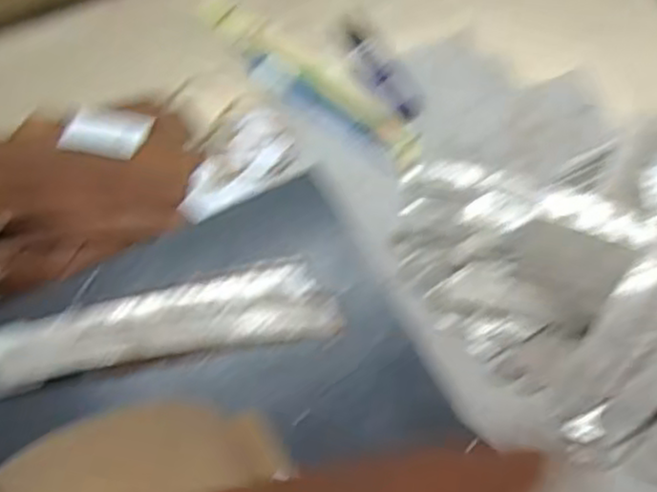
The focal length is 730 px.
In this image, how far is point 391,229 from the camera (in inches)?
19.00

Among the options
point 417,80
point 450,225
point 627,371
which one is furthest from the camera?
point 417,80

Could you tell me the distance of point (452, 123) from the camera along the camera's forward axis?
51.2 centimetres

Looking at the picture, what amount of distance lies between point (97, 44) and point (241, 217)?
0.185m

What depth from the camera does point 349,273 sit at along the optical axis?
455mm

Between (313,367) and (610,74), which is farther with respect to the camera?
(610,74)

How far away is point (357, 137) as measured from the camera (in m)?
0.511

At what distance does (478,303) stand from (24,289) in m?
0.281

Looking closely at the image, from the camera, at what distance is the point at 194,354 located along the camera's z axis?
1.432 feet

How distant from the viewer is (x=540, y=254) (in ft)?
1.423

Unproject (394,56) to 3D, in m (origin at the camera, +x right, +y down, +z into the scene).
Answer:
(0.048, -0.136, 0.530)

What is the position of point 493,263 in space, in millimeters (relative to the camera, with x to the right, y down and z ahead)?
(102, 11, 456)

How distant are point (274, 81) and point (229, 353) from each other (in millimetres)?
201

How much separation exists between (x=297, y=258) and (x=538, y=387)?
0.166 m

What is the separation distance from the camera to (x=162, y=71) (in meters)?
0.537

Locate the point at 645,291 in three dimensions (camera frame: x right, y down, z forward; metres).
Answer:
(0.179, 0.026, 0.420)

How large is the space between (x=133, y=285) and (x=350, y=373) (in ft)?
0.467

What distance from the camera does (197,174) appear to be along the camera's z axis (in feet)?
1.624

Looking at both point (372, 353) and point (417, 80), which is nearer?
point (372, 353)

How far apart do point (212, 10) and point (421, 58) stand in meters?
0.162

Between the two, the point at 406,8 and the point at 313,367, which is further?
the point at 406,8

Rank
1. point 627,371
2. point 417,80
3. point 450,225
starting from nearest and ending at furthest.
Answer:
point 627,371 → point 450,225 → point 417,80

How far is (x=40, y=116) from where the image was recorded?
20.24 inches
